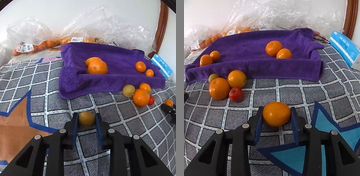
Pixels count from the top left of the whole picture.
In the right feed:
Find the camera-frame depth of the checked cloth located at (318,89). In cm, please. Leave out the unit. 14.8
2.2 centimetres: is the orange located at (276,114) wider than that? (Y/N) Y
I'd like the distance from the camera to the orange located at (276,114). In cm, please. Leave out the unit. 9.5
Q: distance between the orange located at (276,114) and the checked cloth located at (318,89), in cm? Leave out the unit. 9.5
